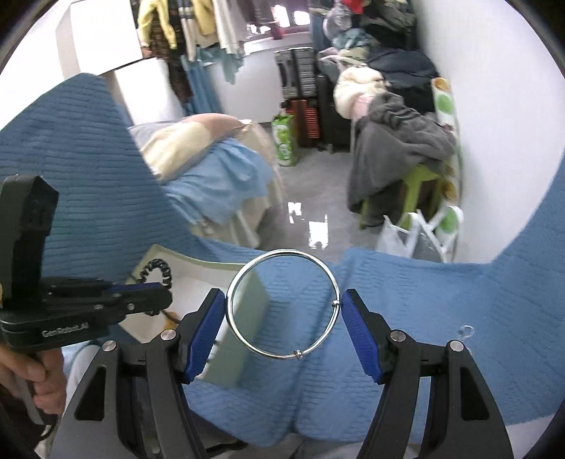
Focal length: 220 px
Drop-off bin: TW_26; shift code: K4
How far from the box located at (197,268) is the blue quilted cover located at (423,317), in inches? Number only.

16.5

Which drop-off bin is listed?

TW_26

How far off is the box located at (197,268) from whoever took this picture, in inches? Number only.

14.6

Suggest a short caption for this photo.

Gripper holding a ring in a cluttered room

Need depth of the blue quilted cover located at (423,317) from the camera. Report lengths in inches. Number only.

11.9

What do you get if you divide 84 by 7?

Dividing 84 by 7 gives 12.

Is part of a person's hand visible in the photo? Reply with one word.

Yes

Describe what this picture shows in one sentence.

Black gripper jaws hold up a thin metal ring above a blue quilted cover, with an open box to the left and a cluttered room full of clothes and bags behind.

